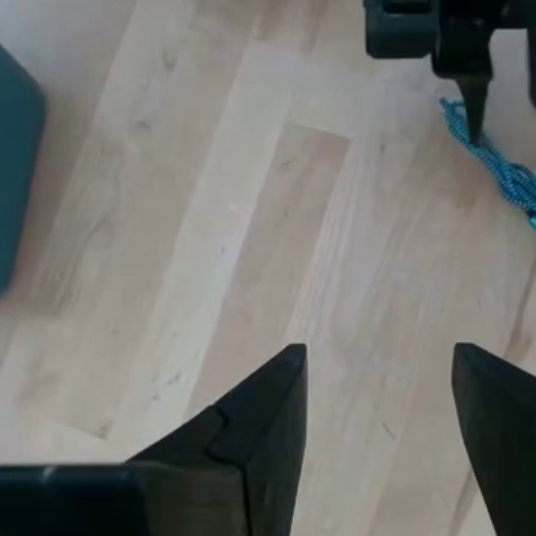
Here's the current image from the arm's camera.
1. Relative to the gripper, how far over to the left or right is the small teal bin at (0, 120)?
0.227 m left
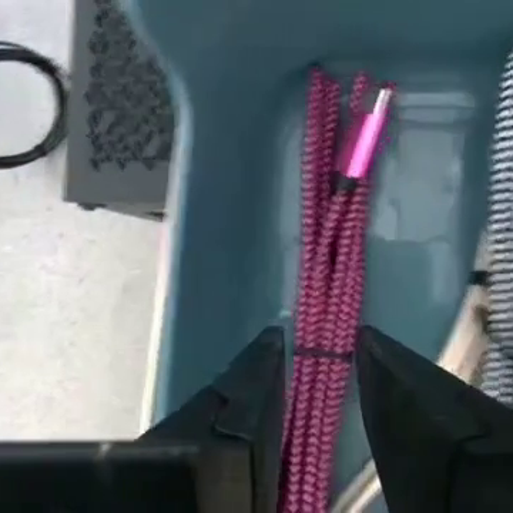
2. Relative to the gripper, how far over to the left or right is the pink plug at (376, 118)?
0.018 m right
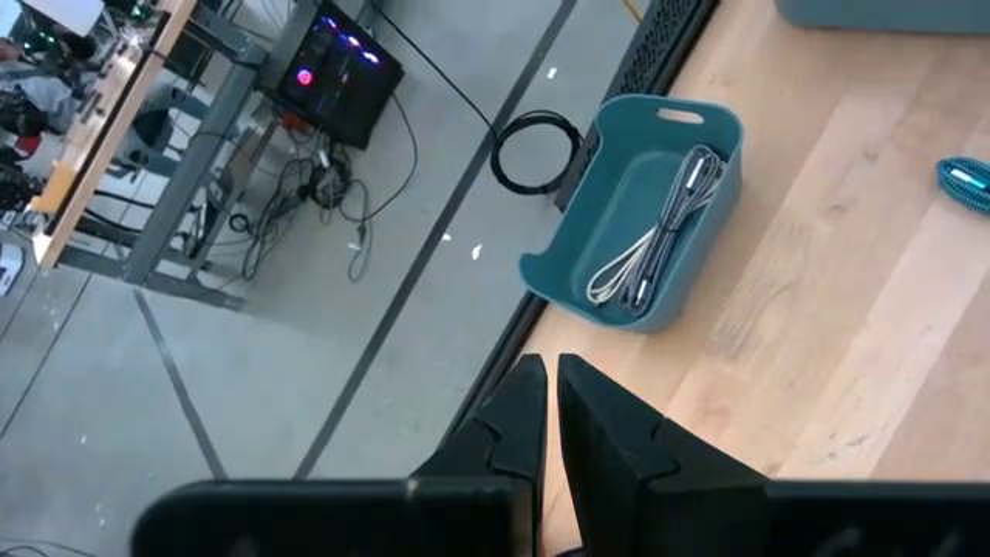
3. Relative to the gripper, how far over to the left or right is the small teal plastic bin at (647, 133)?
0.133 m right
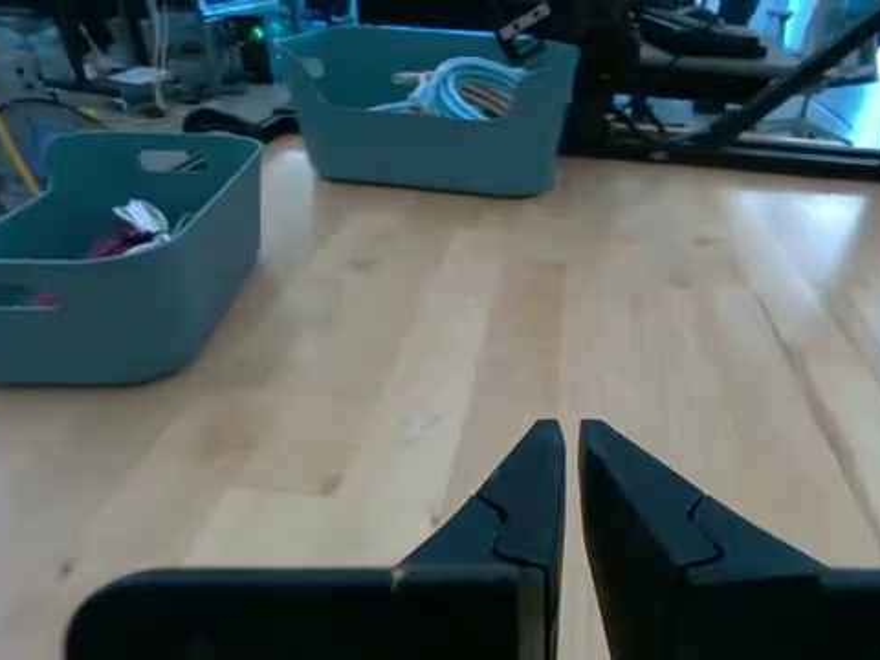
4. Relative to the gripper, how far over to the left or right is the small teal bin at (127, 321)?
0.201 m left
